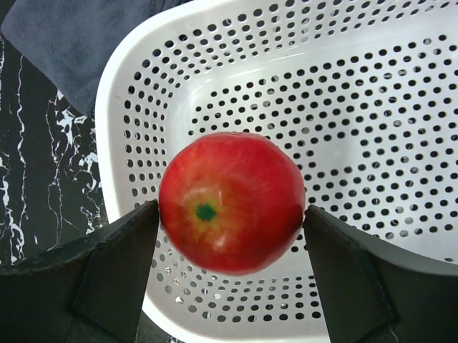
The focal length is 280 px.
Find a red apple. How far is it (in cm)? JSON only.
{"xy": [230, 202], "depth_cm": 12.2}
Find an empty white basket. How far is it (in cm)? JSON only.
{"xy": [358, 107], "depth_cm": 24.6}
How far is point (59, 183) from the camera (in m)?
0.31
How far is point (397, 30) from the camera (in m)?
0.23
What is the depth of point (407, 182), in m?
0.24
